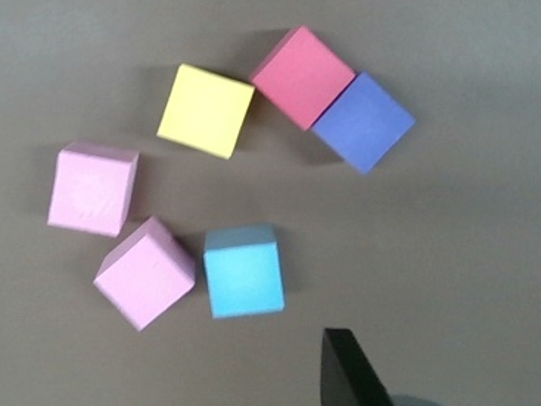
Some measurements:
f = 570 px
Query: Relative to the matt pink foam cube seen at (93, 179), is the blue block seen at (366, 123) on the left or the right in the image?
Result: right
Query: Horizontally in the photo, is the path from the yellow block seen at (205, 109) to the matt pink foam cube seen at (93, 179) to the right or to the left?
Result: left
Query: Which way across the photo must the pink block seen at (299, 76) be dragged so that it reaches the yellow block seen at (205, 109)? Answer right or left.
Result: left
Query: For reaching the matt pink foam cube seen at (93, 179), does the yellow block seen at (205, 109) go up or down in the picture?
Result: down
